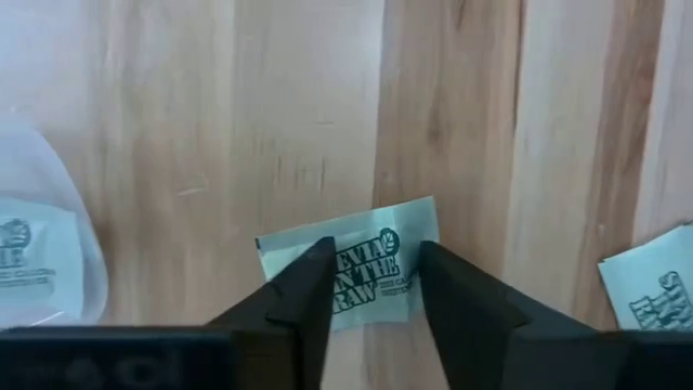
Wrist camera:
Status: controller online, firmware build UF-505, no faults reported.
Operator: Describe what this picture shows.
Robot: A black gripper reaches around a small pale green paper packet on a striped wooden surface, with similar packets at the left and right edges.
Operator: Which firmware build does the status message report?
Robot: UF-505
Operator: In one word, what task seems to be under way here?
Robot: Picking
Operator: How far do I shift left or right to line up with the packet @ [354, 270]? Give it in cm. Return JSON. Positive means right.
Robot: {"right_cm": -0.8}
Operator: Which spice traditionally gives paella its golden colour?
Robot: Saffron
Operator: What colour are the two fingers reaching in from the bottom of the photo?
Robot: Black
